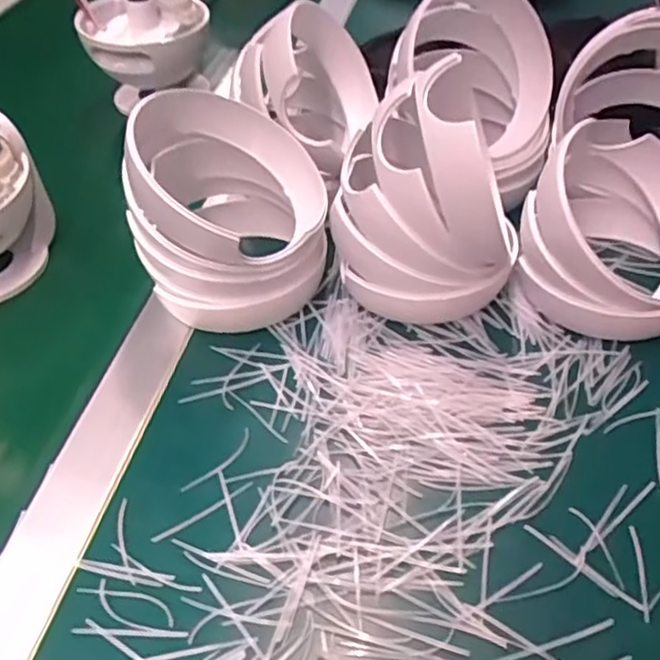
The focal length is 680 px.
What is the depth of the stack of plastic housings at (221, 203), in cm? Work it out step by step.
Edges: (208, 91), (208, 332)
True span ≈ 14.8 cm
Apparent span = 332 - 91 = 241 px
Distance = focal length * true span / apparent span = 680 * 14.8 / 241 = 41.8 cm
